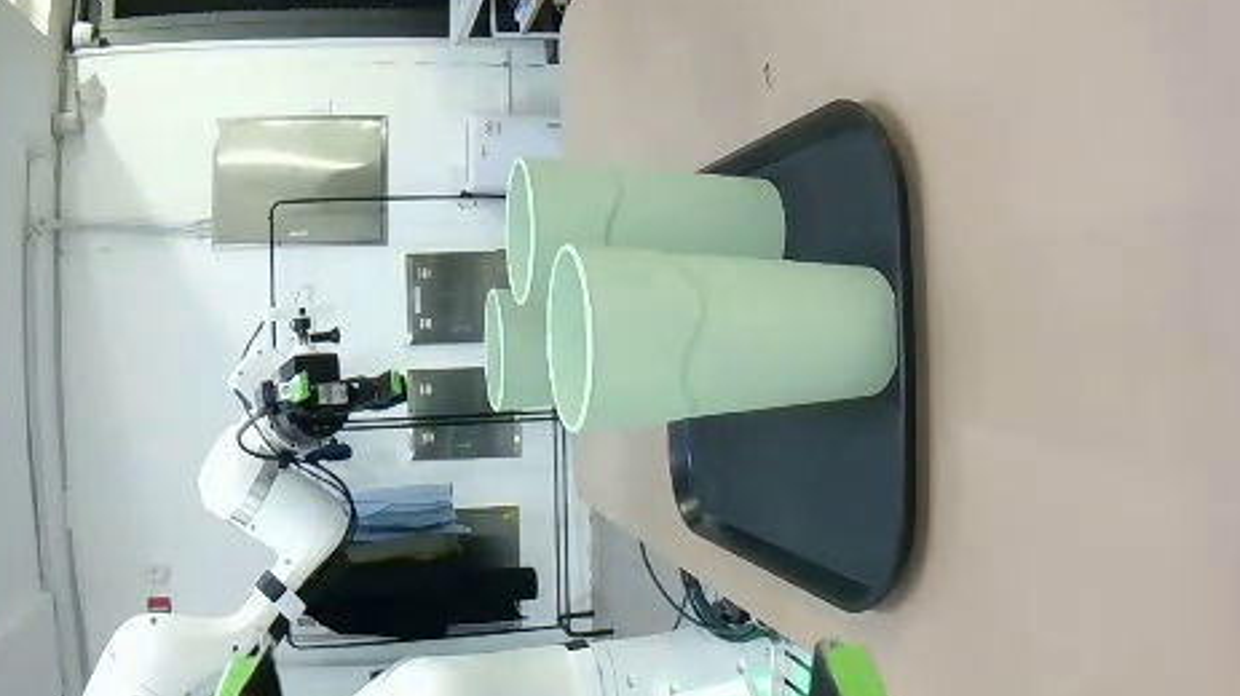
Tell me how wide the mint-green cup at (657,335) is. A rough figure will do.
7 cm
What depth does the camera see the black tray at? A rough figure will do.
56 cm
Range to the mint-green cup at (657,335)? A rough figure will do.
41 cm
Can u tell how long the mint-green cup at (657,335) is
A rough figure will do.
17 cm
